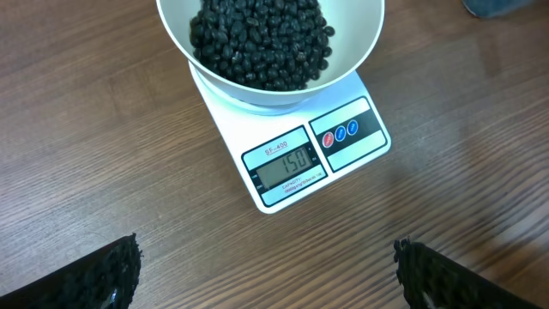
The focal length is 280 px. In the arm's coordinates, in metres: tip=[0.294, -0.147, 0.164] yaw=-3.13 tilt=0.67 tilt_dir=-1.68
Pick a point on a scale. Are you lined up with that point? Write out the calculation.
Scale: at (300, 142)
Where the gripper would land if it went straight down: (257, 228)
Offset right in the image ≈ 0.039 m
Offset up in the image ≈ 0.081 m
Image right, in the arm's axes = (cos(yaw), sin(yaw)) = (cos(-3.13), sin(-3.13)) = (-1.000, -0.012)
Image up, in the arm's axes = (-sin(yaw), cos(yaw)) = (0.012, -1.000)
Move = offset right × image right + offset up × image up = 0.039 × (-1.000, -0.012) + 0.081 × (0.012, -1.000) = (-0.038, -0.081) m
New position = tip + move = (0.294, -0.147) + (-0.038, -0.081) = (0.256, -0.228) m
Distance to move = √((-0.038)² + (-0.081)²) = 0.089 m
Lined up (within 0.02 m)? 0.089 ≥ 0.02, so no
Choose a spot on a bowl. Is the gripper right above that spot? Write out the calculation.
Bowl: at (353, 16)
Where the gripper would land if it went straight down: (257, 228)
Offset right in the image ≈ 0.078 m
Offset up in the image ≈ 0.183 m
Image right, in the arm's axes = (cos(yaw), sin(yaw)) = (cos(-3.13), sin(-3.13)) = (-1.000, -0.012)
Image up, in the arm's axes = (-sin(yaw), cos(yaw)) = (0.012, -1.000)
Move = offset right × image right + offset up × image up = 0.078 × (-1.000, -0.012) + 0.183 × (0.012, -1.000) = (-0.076, -0.184) m
New position = tip + move = (0.294, -0.147) + (-0.076, -0.184) = (0.218, -0.331) m
Distance to move = √((-0.076)² + (-0.184)²) = 0.199 m
Lined up (within 0.02 m)? 0.199 ≥ 0.02, so no
